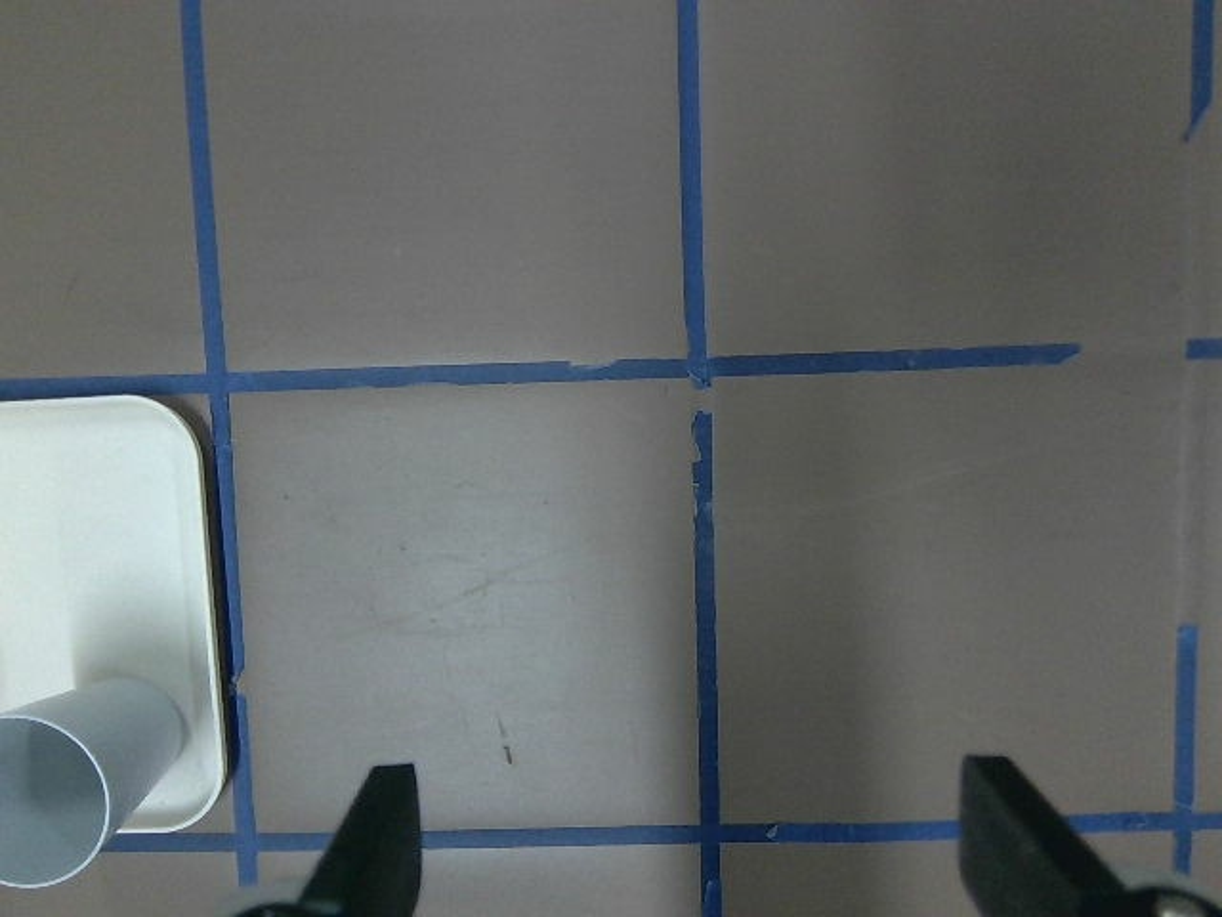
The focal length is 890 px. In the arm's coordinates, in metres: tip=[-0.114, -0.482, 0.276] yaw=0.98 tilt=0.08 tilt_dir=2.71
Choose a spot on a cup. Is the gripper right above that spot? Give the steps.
Cup: at (86, 749)
Spot straight below the gripper: (653, 554)
Gap right in the picture ≈ -0.242 m
Gap up in the picture ≈ -0.066 m
Picture right, in the arm's axes = (cos(yaw), sin(yaw)) = (cos(0.98), sin(0.98)) = (0.557, 0.830)
Picture up, in the arm's axes = (-sin(yaw), cos(yaw)) = (-0.830, 0.557)
Move = gap right × picture right + gap up × picture up = -0.242 × (0.557, 0.830) + (-0.066) × (-0.830, 0.557) = (-0.080, -0.238) m
Goal = tip + move = (-0.114, -0.482) + (-0.080, -0.238) = (-0.194, -0.720) m
Distance to move = √((-0.080)² + (-0.238)²) = 0.251 m
Lined up (within 0.02 m)? 0.251 ≥ 0.02, so no
